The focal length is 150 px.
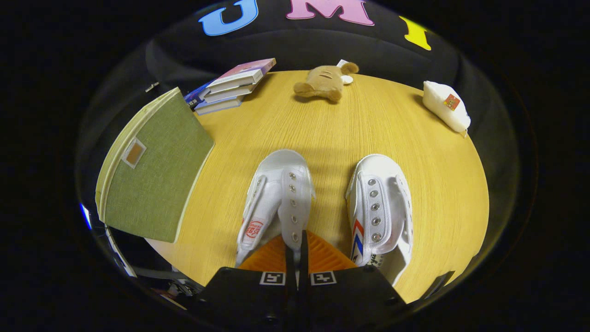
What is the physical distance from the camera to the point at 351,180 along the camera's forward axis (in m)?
0.201

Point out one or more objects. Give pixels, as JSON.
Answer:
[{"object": "storage box", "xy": [154, 168]}]

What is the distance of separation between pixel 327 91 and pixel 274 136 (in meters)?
0.178

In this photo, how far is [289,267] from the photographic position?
0.080 metres

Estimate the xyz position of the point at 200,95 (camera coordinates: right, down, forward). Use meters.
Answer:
(-0.317, -0.282, 0.349)

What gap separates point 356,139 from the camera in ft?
0.845

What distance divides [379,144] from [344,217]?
0.166m

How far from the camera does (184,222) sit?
0.210 metres

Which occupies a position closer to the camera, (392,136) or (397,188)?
(397,188)

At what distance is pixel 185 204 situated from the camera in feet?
0.738

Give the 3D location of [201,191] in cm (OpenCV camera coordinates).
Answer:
(-18.5, 4.2, 24.1)

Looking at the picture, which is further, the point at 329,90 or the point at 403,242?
the point at 329,90

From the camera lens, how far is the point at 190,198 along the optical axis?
23.6 centimetres

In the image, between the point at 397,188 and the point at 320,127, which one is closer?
the point at 397,188

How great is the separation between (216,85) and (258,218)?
0.404 metres

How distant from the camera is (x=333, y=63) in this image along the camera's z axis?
0.462 meters

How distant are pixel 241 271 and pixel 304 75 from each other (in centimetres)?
61.8

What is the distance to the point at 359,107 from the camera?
309 mm
